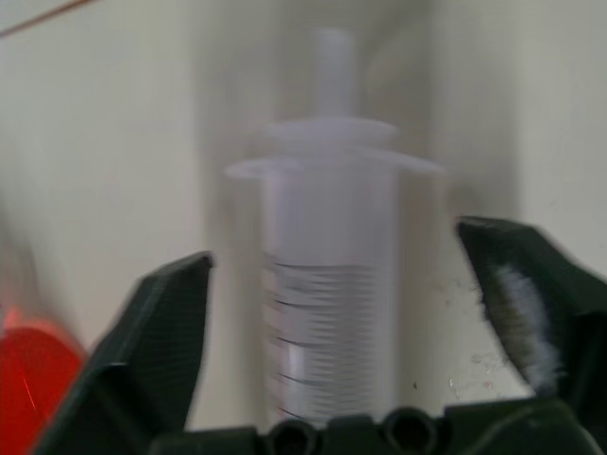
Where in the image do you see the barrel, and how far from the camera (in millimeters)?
[332, 302], 104 mm
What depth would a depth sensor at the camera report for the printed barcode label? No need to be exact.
no printed barcode label visible
